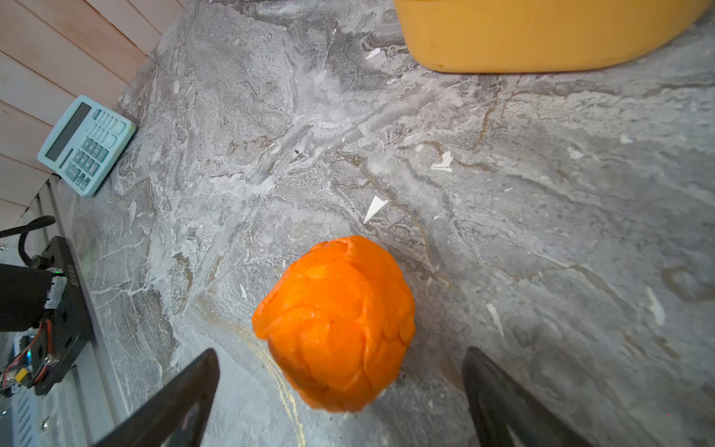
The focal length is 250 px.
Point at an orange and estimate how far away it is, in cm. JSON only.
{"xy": [336, 325], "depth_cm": 8.3}
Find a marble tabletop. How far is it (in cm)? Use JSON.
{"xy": [542, 194], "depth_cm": 12.4}
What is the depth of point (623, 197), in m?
0.111
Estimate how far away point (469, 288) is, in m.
0.124
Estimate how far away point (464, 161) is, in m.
0.147
